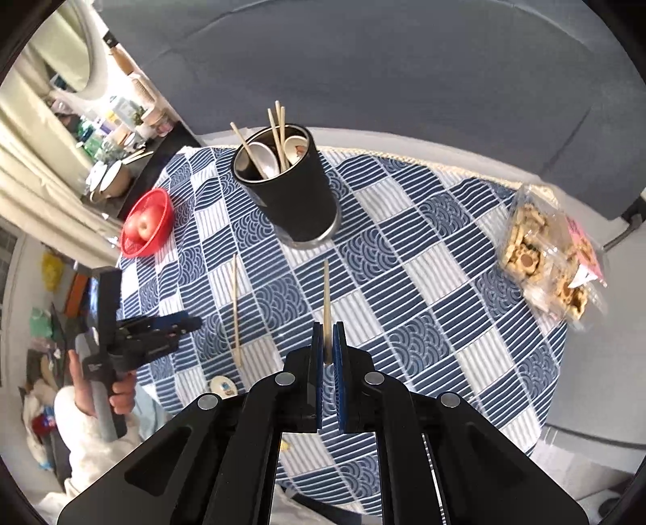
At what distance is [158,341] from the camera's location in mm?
215

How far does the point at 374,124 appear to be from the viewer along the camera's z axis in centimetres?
41.7

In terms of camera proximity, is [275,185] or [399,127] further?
[399,127]

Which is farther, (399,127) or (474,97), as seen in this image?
(399,127)

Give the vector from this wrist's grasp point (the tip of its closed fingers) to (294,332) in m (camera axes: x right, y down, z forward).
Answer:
(-0.041, 0.056, 0.224)

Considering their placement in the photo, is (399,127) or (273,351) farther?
(399,127)

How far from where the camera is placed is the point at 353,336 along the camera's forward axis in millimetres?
332

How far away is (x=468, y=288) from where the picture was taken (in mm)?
311

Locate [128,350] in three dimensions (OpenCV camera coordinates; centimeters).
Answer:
(-19.2, 8.1, 18.1)

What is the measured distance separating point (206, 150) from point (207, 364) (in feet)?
1.706

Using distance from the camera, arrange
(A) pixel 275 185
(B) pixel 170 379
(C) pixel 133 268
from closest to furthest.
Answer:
(A) pixel 275 185, (B) pixel 170 379, (C) pixel 133 268

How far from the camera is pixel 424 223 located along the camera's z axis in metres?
0.360

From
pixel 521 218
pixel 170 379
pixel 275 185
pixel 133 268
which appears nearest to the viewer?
pixel 275 185

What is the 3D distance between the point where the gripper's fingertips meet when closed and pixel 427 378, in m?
0.238

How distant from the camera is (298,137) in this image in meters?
0.274

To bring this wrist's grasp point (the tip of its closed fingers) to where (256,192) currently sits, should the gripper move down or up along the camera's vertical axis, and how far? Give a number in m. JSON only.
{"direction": "up", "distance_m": 0.123}

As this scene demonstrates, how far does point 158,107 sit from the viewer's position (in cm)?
49.0

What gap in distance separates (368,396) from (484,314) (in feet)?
1.015

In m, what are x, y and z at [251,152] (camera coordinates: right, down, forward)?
(-0.091, -0.151, 0.288)

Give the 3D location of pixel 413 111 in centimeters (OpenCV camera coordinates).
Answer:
(15.9, -27.3, 34.8)

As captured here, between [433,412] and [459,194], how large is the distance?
399mm

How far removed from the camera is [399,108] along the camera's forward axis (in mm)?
357

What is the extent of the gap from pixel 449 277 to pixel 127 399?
460 mm

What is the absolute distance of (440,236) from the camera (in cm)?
34.6

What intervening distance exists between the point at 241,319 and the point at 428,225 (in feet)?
1.082

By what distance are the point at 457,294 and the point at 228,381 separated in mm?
366

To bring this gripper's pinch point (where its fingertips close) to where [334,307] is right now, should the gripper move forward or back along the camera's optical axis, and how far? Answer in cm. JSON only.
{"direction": "forward", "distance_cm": 22.2}
